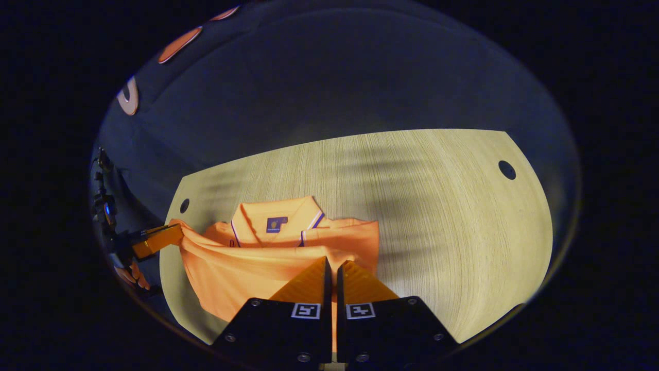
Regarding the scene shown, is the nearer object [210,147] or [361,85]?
[361,85]

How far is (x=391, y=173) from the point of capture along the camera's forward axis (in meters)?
0.26

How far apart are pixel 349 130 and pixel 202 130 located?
1.060 ft

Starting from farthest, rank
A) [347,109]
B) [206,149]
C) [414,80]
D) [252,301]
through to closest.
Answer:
[206,149] > [347,109] > [414,80] > [252,301]

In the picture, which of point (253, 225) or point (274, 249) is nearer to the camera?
point (274, 249)

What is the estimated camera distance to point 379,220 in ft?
0.71

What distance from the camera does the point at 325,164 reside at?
0.29 m

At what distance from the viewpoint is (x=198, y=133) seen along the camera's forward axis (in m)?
0.26

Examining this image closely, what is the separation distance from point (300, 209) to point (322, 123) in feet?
0.60

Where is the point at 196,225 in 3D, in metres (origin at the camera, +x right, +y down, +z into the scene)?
(-0.312, 0.093, 0.283)

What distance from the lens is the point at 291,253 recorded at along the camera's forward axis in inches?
7.30

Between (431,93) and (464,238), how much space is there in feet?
0.89

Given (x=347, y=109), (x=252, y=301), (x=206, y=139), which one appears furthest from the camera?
(x=206, y=139)

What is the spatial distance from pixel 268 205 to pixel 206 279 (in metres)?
0.21

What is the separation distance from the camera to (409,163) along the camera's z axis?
10.19 inches

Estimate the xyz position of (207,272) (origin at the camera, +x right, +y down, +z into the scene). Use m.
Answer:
(-0.221, 0.169, 0.199)

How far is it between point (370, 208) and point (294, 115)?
220 mm

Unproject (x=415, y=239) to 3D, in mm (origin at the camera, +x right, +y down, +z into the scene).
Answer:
(114, 74, 191)

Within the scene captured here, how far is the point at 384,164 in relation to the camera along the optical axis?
269mm

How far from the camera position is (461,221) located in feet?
0.60

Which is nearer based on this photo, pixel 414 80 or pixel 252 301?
pixel 252 301

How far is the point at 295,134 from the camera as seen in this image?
31.3cm

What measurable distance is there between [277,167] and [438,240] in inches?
12.46
